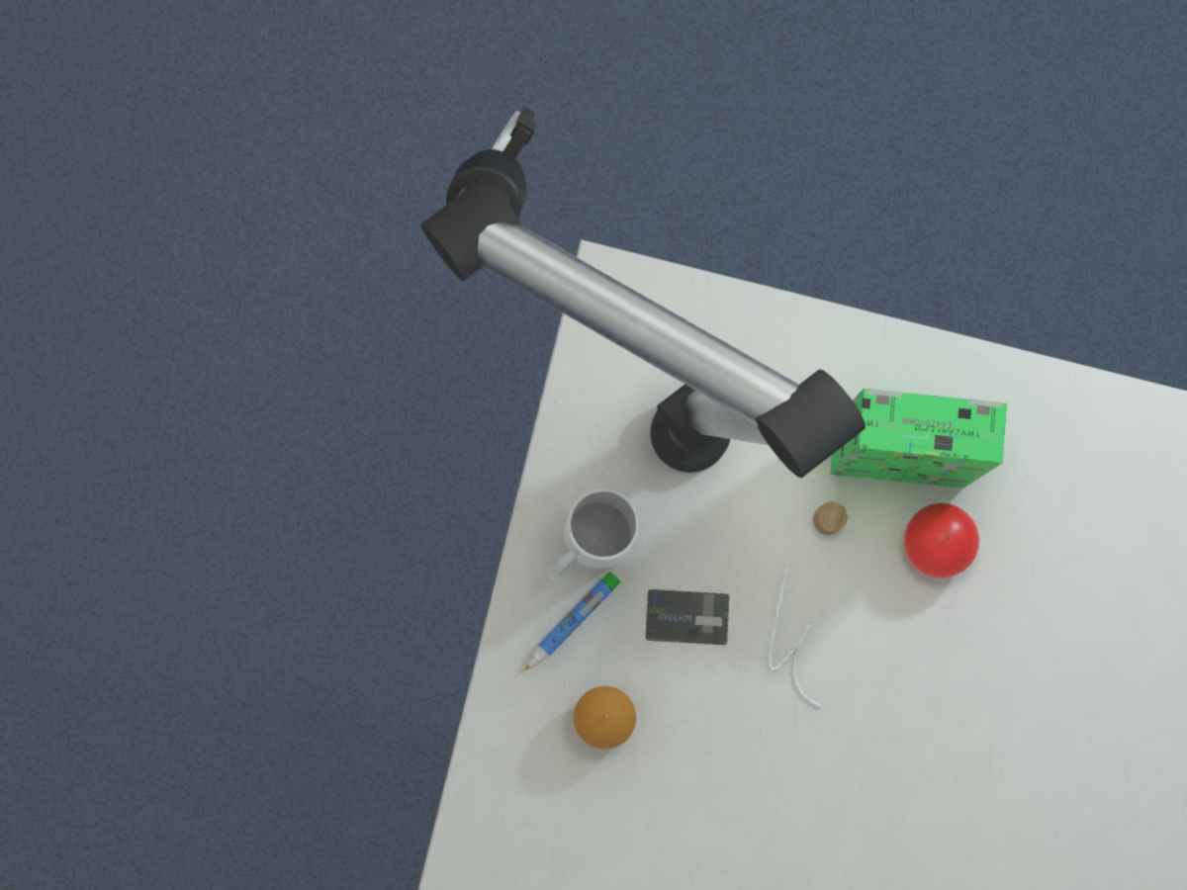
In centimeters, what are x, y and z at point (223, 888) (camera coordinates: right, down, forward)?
(-49.8, 59.7, 374.1)

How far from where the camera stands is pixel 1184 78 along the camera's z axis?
12.959 feet

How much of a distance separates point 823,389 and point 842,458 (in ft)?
1.73

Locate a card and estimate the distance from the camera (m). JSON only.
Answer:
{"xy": [686, 617], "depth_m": 2.912}

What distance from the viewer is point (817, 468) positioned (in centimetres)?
294.0

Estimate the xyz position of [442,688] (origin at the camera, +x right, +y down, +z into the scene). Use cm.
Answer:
(-20.6, 33.2, 378.9)

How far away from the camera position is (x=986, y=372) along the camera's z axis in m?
2.96

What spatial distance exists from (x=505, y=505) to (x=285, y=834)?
0.54 m

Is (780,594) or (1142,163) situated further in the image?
(1142,163)

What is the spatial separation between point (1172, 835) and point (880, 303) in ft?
3.84

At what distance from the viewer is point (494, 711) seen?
289.1 centimetres

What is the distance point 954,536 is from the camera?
9.398 feet

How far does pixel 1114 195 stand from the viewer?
154.44 inches

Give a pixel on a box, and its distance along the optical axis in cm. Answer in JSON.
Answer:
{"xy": [923, 439], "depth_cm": 273.1}

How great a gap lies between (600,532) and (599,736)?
0.721 feet

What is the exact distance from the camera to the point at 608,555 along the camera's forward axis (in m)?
2.91

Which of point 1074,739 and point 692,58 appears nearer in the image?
point 1074,739

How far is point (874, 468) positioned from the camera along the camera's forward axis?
2.86 m

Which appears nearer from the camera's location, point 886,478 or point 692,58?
point 886,478
